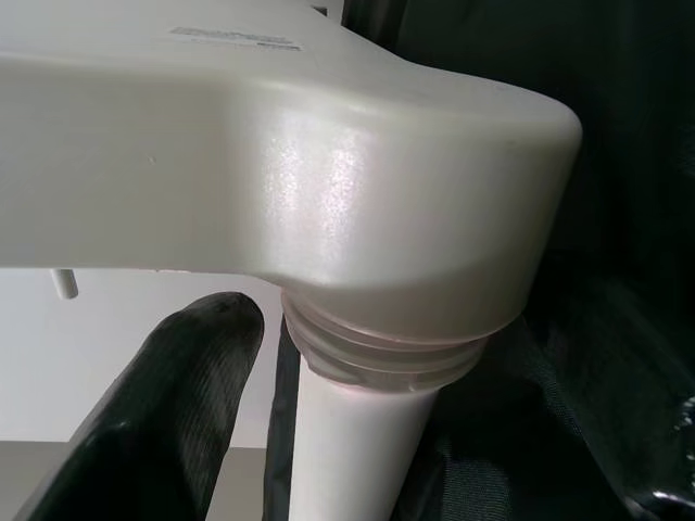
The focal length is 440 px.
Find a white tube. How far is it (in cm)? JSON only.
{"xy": [358, 434], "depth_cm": 9.1}
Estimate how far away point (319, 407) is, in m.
0.091
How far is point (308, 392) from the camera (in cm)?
9.3
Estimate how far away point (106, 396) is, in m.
0.060
